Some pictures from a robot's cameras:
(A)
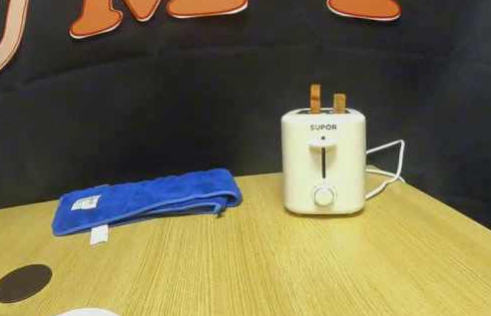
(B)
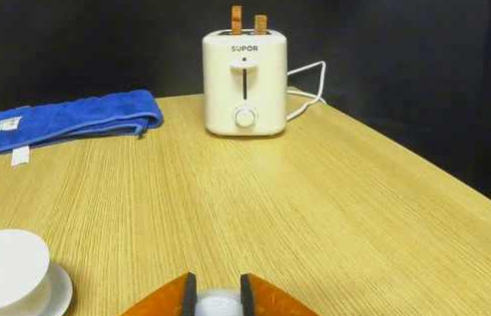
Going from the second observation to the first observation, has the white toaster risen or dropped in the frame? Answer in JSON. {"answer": "dropped"}
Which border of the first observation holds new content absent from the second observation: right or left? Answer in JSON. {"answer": "left"}
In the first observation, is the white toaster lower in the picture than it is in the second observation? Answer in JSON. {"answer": "yes"}
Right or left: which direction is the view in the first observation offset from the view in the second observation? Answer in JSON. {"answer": "left"}
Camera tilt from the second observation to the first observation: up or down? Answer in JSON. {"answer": "up"}
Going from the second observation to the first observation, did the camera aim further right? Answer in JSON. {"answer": "no"}
